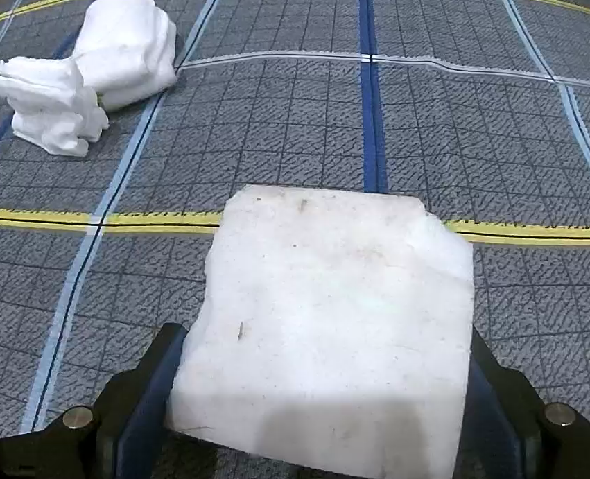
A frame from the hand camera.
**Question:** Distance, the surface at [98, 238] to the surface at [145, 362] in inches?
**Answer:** It's about 3.0 inches.

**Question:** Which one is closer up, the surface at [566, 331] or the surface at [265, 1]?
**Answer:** The surface at [566, 331] is closest.

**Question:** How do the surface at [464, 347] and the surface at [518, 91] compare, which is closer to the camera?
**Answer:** The surface at [464, 347] sits closer.

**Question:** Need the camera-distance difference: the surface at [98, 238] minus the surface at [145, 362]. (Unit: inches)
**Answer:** I'd say 2.3 inches.

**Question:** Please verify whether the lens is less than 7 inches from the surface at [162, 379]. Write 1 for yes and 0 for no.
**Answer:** 1

